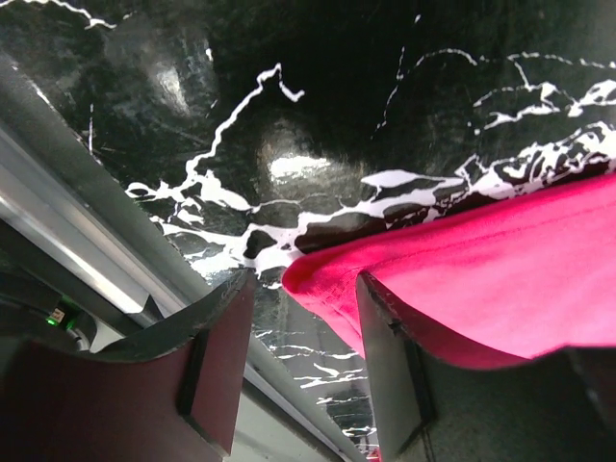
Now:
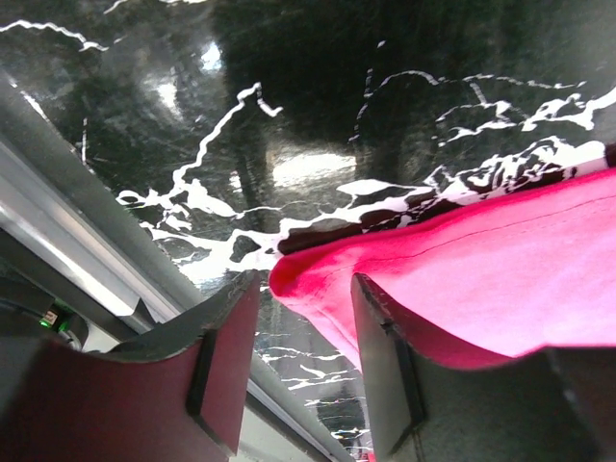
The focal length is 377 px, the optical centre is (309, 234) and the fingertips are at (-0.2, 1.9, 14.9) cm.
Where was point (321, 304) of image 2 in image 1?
[339, 303]
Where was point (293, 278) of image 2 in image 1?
[309, 275]
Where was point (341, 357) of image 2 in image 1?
[355, 356]
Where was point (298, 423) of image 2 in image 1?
[309, 421]
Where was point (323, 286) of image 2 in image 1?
[341, 284]
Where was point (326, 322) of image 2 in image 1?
[343, 322]
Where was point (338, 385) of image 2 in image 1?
[351, 384]
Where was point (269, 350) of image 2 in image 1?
[282, 348]
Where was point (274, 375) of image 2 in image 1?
[286, 373]
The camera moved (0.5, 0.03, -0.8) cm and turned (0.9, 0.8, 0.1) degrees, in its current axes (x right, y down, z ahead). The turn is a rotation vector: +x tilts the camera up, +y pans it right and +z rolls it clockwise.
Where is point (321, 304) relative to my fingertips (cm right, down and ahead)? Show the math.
In image 1: (339, 303)
Lens distortion: small
With the camera's turn undone = (339, 303) rotated by (-0.9, -0.8, -0.1) degrees = (334, 309)
Parallax in x = 334 - 321 = 13 px
Pixels from centre = 334 - 309 = 25 px
Depth = (focal length · move right - pixels from centre · move ahead) / parallax = (377 · 0.5 - 25 · (-0.8)) / 13 = (188.5 - (-20)) / 13 = 208.5 / 13 = 16.0 cm
Right of the camera = (x - centre x) · depth / focal length = (321 - 309) · 16.0 / 377 = 0.5 cm
Down from the camera = (y - centre y) · depth / focal length = (304 - 234) · 16.0 / 377 = 3.0 cm
Offset = (right, down, depth) - fingertips = (0.5, 3.0, 16.0) - (-0.2, 1.9, 14.9) = (0.7, 1.1, 1.1) cm
Between the fingers? maybe
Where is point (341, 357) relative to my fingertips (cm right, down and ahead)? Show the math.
In image 1: (355, 356)
Lens distortion: small
With the camera's turn undone = (355, 356) rotated by (-0.9, -0.8, -0.1) degrees = (350, 362)
Parallax in x = 350 - 341 = 9 px, too small to triangulate
Depth by eye ≈ 21.7 cm
Right of the camera = (x - centre x) · depth / focal length = (341 - 309) · 21.7 / 377 = 1.8 cm
Down from the camera = (y - centre y) · depth / focal length = (357 - 234) · 21.7 / 377 = 7.1 cm
Offset = (right, down, depth) - fingertips = (1.8, 7.1, 21.7) - (-0.2, 1.9, 14.9) = (2.0, 5.2, 6.8) cm
Between the fingers? no
